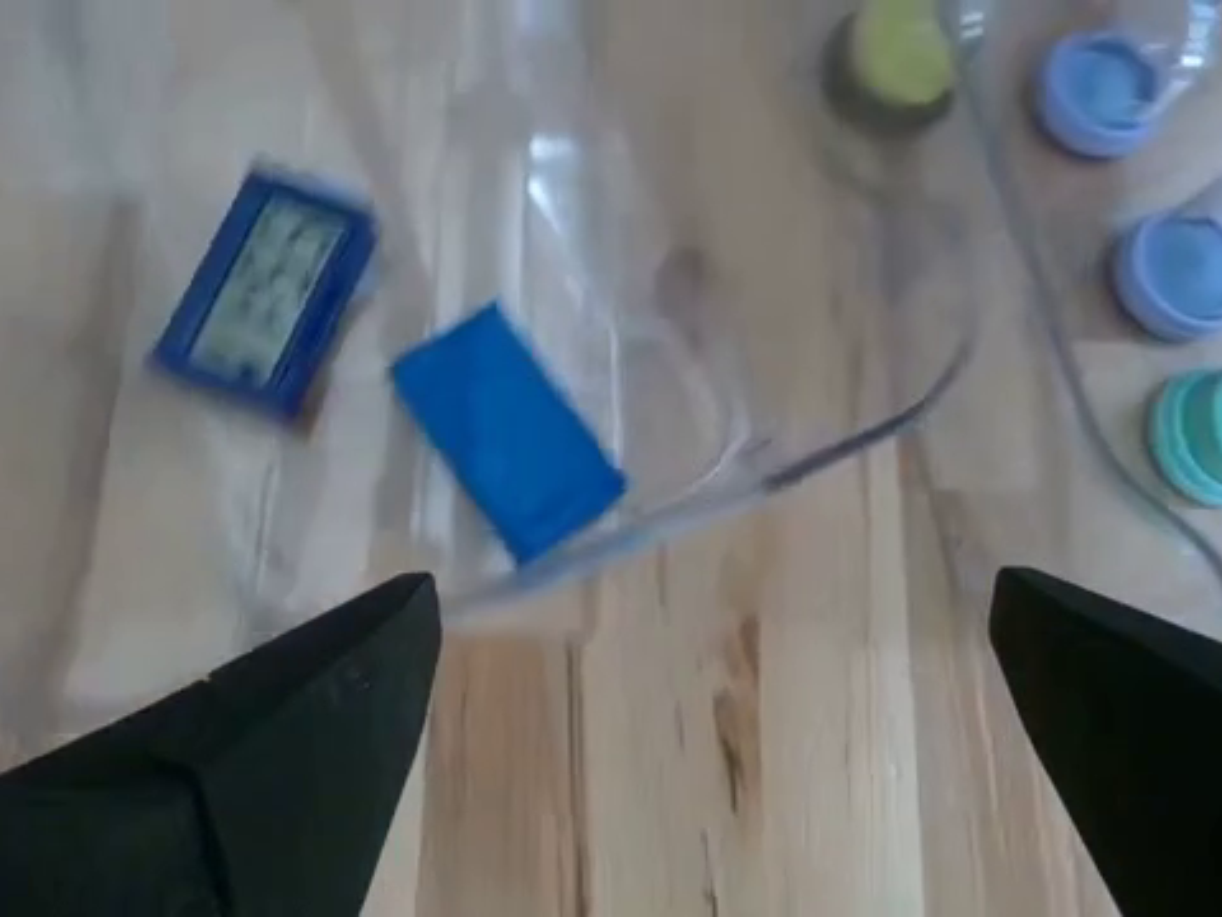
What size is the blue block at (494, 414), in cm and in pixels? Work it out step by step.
True span ≈ 6.2 cm
Endpoints: (438, 336), (577, 528)
Apparent span = √((577 − 438)² + (528 − 336)²) = 237 px
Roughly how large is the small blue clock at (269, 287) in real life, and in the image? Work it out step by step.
True span ≈ 6.0 cm
Endpoints: (223, 392), (314, 187)
Apparent span = √((314 − 223)² + (392 − 187)²) = 224 px
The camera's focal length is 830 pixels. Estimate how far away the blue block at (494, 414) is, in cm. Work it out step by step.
Distance = focal length × true span / apparent span = 830 × 6.2 / 237 = 21.7 cm
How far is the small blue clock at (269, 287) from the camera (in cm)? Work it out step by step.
Distance = focal length × true span / apparent span = 830 × 6.0 / 224 = 22.2 cm
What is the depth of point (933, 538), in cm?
24.1
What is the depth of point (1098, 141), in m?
0.27
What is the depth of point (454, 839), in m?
0.20
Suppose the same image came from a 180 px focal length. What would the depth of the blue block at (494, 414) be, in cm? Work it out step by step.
Distance = focal length × true span / apparent span = 180 × 6.2 / 237 = 4.7 cm
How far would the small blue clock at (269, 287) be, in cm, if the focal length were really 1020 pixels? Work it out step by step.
Distance = focal length × true span / apparent span = 1020 × 6.0 / 224 = 27.3 cm
